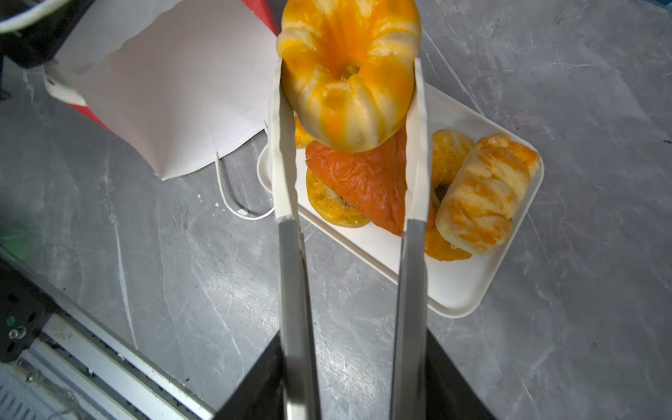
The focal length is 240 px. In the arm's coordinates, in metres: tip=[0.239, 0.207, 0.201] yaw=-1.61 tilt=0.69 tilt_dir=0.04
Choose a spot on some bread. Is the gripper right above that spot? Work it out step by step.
Bread: pixel (481, 200)
Where the gripper would land: (359, 285)
Offset right in the image ~ 0.107 m
Offset up in the image ~ 0.075 m
Image right, in the arm's axes = (cos(yaw), sin(yaw)) = (cos(-1.61), sin(-1.61)) = (-0.039, -0.999)
Image up, in the arm's axes = (-sin(yaw), cos(yaw)) = (0.999, -0.039)
Move = offset right * image right + offset up * image up = 0.107 * (-0.039, -0.999) + 0.075 * (0.999, -0.039) = (0.071, -0.110) m
Goal = tip + move = (0.239, 0.207) + (0.071, -0.110) = (0.310, 0.097) m
Length of the move = sqrt(0.071**2 + (-0.110)**2) = 0.131 m
Lined up (within 0.02 m)? 0.131 >= 0.02, so no
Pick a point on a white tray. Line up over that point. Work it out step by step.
White tray: pixel (458, 280)
Where the gripper would land: (359, 285)
Offset right in the image ~ 0.114 m
Offset up in the image ~ 0.005 m
Image right, in the arm's axes = (cos(yaw), sin(yaw)) = (cos(-1.61), sin(-1.61)) = (-0.039, -0.999)
Image up, in the arm's axes = (-sin(yaw), cos(yaw)) = (0.999, -0.039)
Move = offset right * image right + offset up * image up = 0.114 * (-0.039, -0.999) + 0.005 * (0.999, -0.039) = (0.001, -0.114) m
Goal = tip + move = (0.239, 0.207) + (0.001, -0.114) = (0.240, 0.093) m
Length of the move = sqrt(0.001**2 + (-0.114)**2) = 0.114 m
Lined up to begin with (within 0.02 m)? 0.114 >= 0.02, so no
